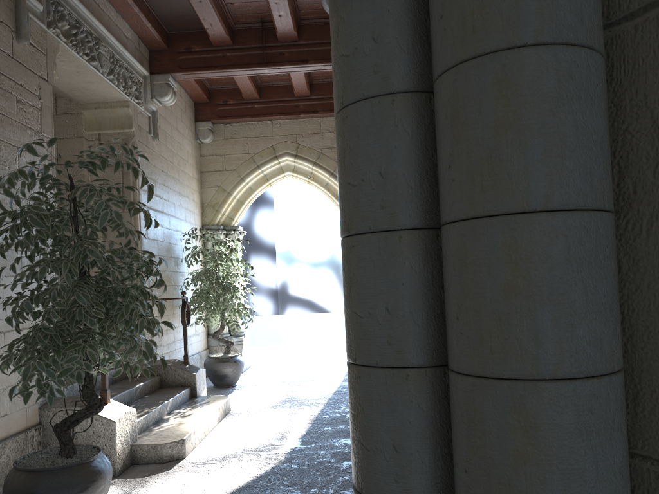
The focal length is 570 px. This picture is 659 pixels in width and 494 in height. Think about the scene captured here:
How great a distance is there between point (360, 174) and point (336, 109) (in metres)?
0.15

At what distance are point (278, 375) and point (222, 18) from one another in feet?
11.9

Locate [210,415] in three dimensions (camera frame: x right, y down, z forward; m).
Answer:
(-0.82, 0.98, 3.95)

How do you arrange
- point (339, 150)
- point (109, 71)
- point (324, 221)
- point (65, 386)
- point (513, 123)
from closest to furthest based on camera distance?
point (513, 123) → point (339, 150) → point (65, 386) → point (109, 71) → point (324, 221)

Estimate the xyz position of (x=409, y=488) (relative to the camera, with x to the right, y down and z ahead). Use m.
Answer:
(0.13, 0.36, 0.95)

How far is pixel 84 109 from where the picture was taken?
4.61 m

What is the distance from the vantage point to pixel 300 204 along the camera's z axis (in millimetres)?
8544

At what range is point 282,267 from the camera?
8540 mm

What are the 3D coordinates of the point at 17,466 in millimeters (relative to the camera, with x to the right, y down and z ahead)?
(-1224, 754, 2233)

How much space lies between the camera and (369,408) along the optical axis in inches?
39.0

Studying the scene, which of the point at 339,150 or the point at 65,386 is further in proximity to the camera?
the point at 65,386

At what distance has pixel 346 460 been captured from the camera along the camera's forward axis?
3.13m

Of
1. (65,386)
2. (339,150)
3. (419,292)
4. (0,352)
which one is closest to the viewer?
(419,292)

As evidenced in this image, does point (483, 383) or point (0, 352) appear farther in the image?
point (0, 352)

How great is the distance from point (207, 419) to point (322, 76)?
4.19 meters

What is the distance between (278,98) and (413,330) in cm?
604

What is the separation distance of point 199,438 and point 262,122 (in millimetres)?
4166

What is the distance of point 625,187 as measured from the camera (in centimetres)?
90

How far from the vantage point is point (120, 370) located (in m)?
2.80

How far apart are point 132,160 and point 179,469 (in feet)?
5.60

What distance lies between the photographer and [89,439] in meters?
3.05

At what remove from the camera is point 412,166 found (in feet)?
3.14

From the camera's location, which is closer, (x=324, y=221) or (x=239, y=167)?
(x=239, y=167)
